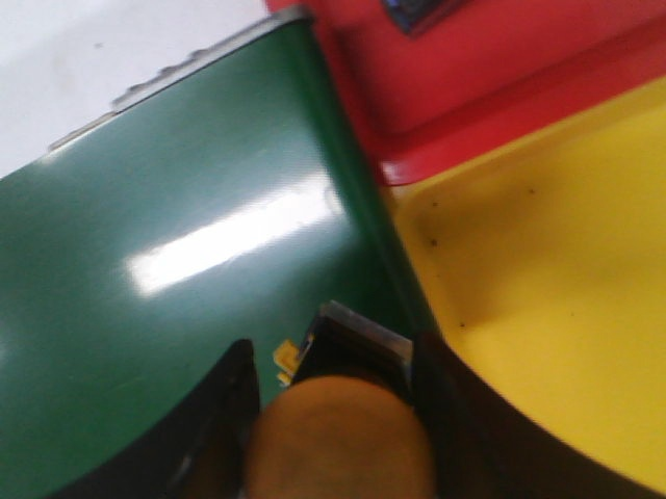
Tell me the distance between the point at (255, 70) and the red tray at (468, 73). Tell me briefly.
About 10.8 centimeters, straight-line.
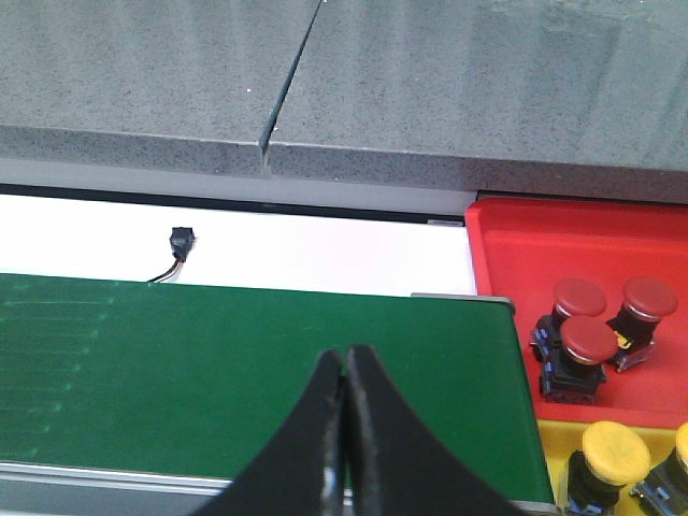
Tell me the distance between the red tray at (516, 242) and the green belt at (248, 367). Tell me briefly.
About 32.8 centimeters, straight-line.
